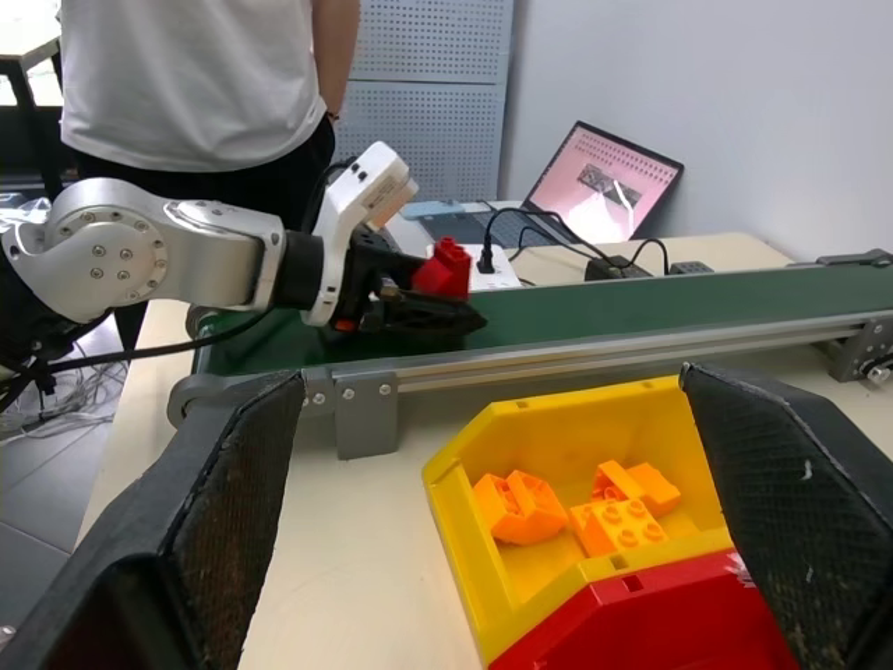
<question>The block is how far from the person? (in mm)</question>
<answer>approximately 643 millimeters</answer>
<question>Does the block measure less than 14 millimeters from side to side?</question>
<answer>no</answer>
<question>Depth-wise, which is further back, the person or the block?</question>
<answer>the person</answer>
